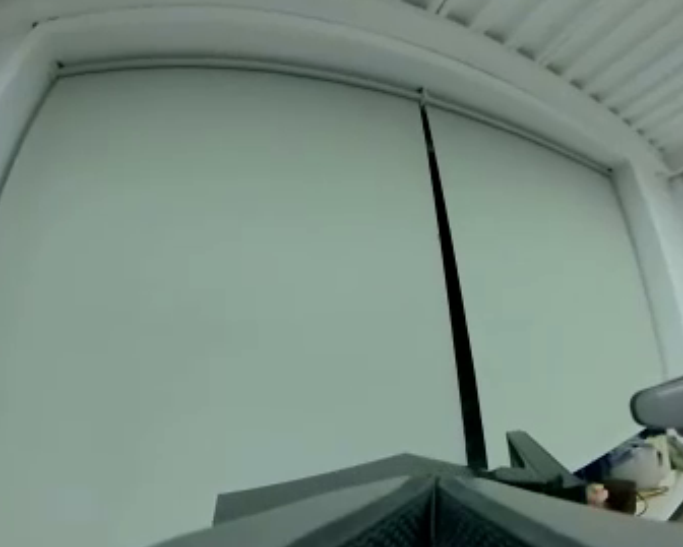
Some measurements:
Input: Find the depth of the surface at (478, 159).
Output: 151 cm
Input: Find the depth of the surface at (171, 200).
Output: 108 cm
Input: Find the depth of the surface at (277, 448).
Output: 86 cm
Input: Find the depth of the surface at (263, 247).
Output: 109 cm
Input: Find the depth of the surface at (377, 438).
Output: 92 cm
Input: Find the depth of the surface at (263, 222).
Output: 112 cm
